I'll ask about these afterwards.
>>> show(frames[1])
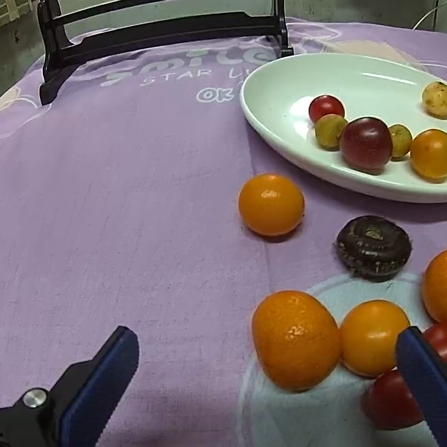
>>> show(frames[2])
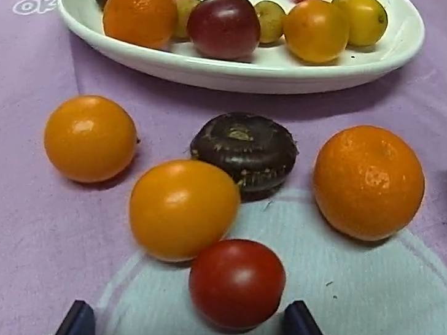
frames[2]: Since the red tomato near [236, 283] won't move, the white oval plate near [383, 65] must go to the left in the image to meet it.
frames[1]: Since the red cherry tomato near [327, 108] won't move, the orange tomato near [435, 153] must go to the left in the image to meet it.
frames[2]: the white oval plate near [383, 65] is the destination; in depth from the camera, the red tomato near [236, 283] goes farther
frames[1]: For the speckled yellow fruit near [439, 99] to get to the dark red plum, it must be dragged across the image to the left.
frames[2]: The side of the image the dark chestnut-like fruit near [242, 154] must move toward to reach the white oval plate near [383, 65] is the right.
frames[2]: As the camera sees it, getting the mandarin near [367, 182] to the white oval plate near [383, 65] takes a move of 34 millimetres to the right, 61 millimetres up and 40 millimetres forward.
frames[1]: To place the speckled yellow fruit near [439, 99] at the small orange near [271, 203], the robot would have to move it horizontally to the left in the image.
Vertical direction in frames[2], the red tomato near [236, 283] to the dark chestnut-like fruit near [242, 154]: up.
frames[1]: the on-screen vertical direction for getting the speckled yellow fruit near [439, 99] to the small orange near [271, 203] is down
